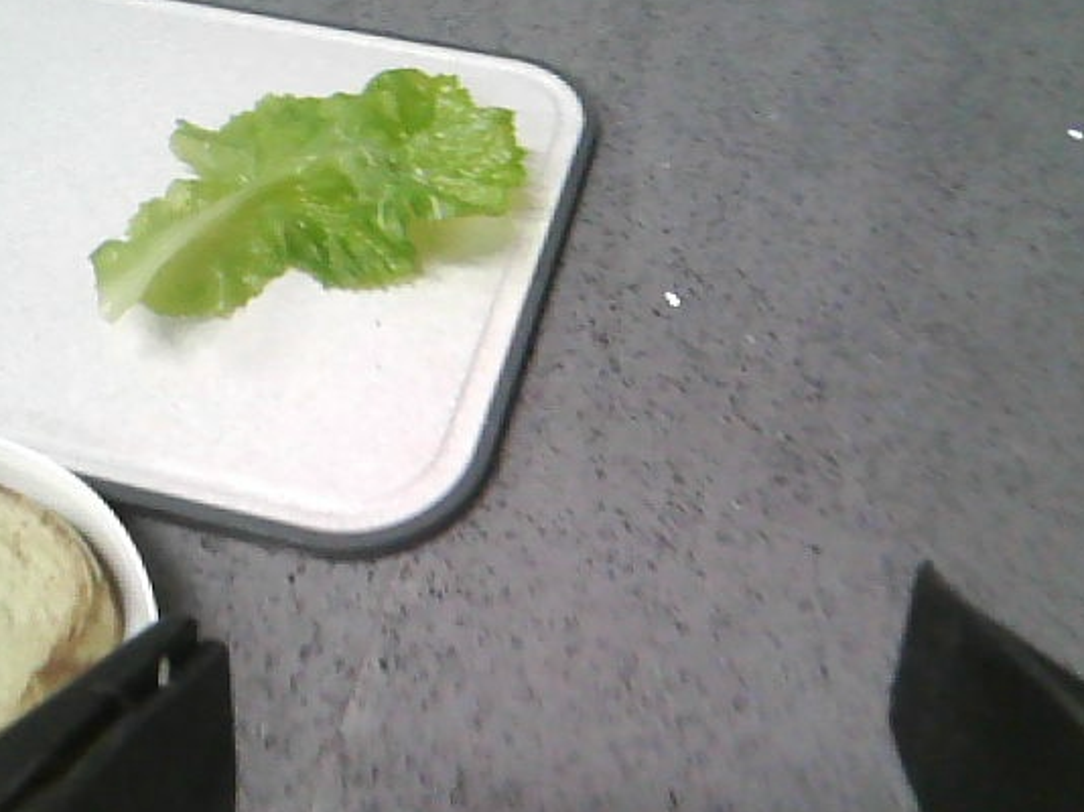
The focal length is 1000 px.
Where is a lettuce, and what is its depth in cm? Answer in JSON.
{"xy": [311, 185], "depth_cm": 36.0}
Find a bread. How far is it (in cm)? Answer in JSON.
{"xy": [5, 601], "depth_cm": 25.6}
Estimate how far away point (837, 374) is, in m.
0.347
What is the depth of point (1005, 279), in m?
0.378
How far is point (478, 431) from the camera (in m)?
0.317
